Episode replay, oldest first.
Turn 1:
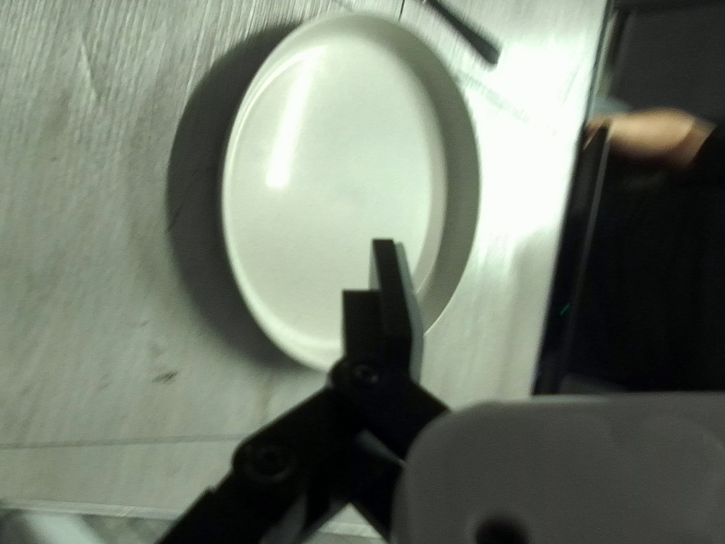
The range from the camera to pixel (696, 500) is 7.0cm.
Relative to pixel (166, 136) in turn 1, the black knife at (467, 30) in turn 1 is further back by 20.1cm.
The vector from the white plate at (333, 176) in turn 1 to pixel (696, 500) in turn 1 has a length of 38.8cm.
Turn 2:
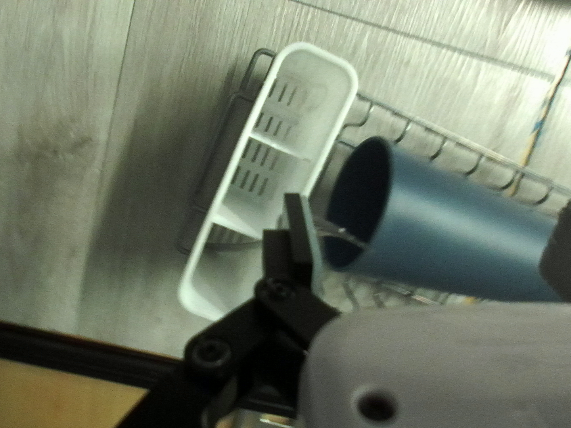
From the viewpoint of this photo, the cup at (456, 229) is 26.8cm away.
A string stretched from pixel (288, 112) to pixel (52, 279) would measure 23.3cm.
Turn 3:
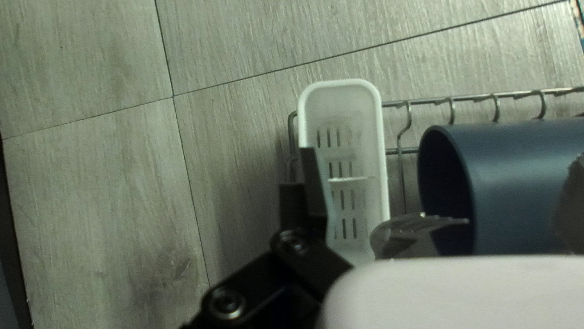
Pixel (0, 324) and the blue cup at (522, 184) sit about 42.6cm from each other.
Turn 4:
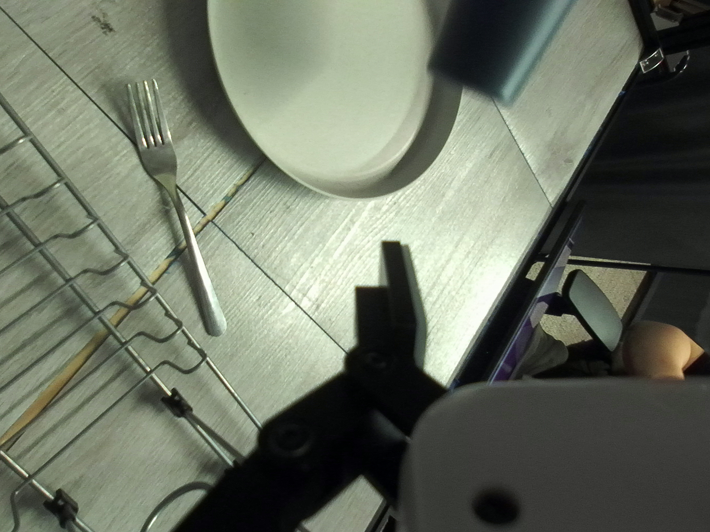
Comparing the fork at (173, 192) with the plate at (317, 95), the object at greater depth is the plate.
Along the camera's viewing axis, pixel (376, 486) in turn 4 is 10.9cm out.
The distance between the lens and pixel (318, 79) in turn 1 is 41.4cm.
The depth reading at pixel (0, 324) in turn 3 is 36.1cm.
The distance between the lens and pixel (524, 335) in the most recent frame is 59.6cm.
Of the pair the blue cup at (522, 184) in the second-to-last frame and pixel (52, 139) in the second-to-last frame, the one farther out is pixel (52, 139) in the second-to-last frame.
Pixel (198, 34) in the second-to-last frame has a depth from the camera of 35.6cm.
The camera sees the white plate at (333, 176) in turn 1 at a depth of 44.1cm.
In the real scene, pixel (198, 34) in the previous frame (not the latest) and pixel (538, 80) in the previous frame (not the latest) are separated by 27.1cm, point to point.
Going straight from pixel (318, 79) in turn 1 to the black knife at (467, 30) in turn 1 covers 19.8cm.
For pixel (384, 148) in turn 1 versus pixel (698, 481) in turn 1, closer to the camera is pixel (698, 481) in turn 1.
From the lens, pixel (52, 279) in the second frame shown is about 33.8cm away.
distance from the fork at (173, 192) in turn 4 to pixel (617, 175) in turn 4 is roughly 130.7cm
